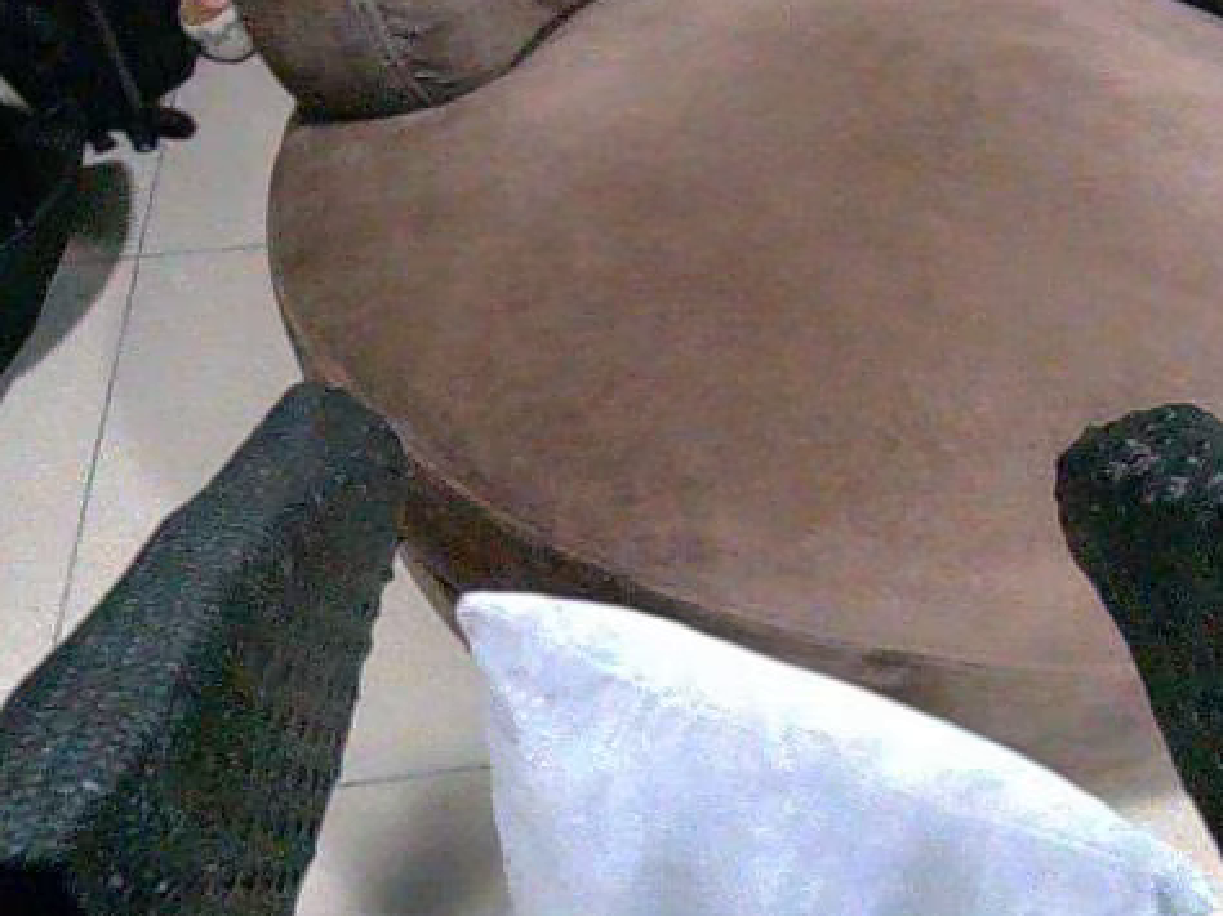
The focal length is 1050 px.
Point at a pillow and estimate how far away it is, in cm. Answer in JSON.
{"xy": [785, 865], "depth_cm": 37.8}
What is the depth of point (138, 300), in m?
1.08
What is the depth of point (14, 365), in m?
1.03
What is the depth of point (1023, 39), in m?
0.67
